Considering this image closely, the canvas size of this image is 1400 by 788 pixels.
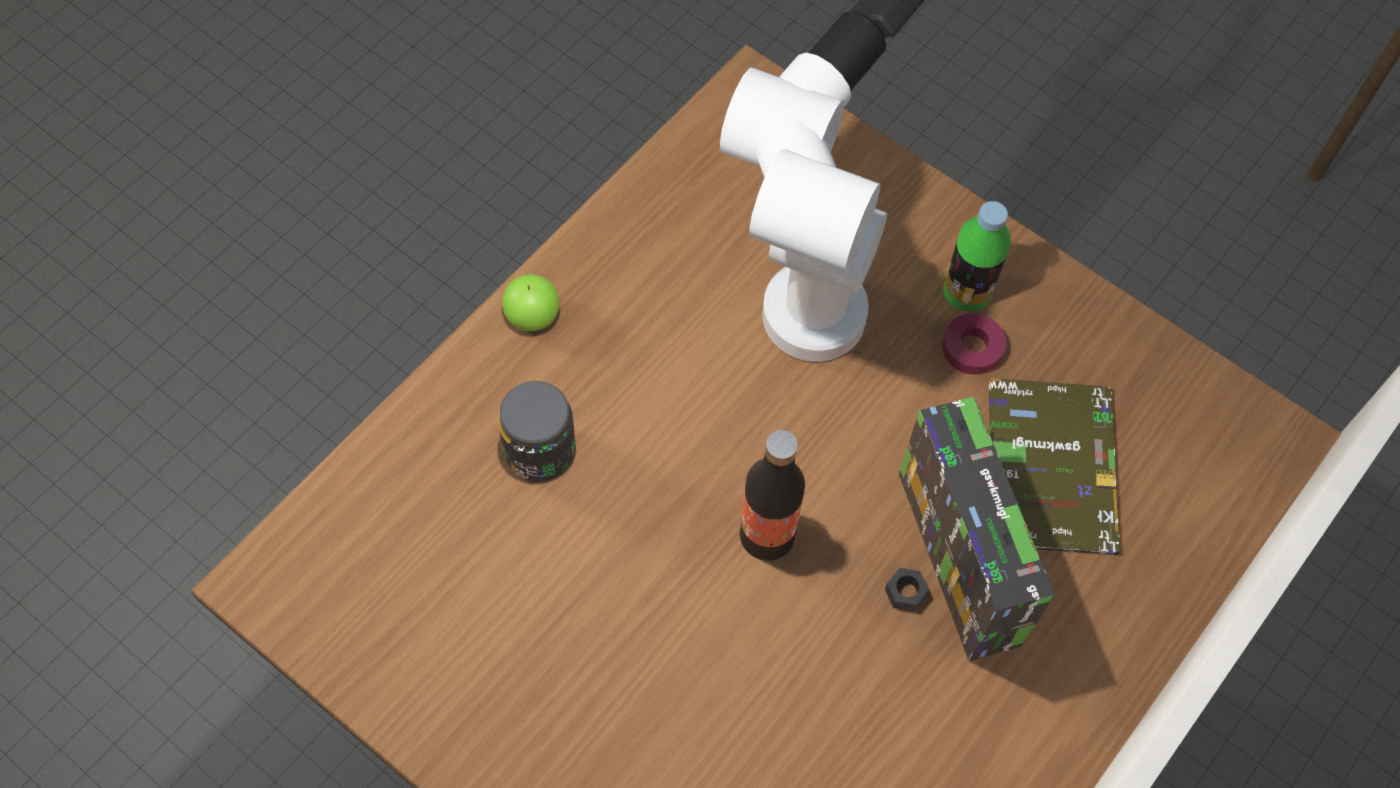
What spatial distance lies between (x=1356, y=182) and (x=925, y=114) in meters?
0.826

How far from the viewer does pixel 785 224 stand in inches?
60.53

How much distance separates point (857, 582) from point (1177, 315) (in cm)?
144.7

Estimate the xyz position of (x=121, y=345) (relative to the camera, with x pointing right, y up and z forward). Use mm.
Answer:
(-1022, 86, 2887)

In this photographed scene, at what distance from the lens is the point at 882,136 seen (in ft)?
6.598

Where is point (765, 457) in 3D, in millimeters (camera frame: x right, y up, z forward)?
(63, -62, 1584)

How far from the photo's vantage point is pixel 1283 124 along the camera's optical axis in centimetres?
316.6

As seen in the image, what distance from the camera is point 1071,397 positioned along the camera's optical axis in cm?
184.4

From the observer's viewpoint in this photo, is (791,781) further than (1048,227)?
No

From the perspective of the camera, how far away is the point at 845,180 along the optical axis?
1538 millimetres

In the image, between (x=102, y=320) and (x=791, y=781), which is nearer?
(x=791, y=781)

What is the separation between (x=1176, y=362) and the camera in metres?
1.878

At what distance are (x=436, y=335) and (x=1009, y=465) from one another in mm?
1385

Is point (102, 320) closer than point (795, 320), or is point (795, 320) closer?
point (795, 320)

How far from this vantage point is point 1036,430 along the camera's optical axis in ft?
5.984

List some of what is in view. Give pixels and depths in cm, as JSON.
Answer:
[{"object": "jar", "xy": [537, 431], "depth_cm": 170.9}, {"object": "nut", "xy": [911, 579], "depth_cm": 173.8}]

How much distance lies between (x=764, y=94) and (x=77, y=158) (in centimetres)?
190.4

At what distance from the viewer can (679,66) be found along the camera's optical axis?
319.4 cm
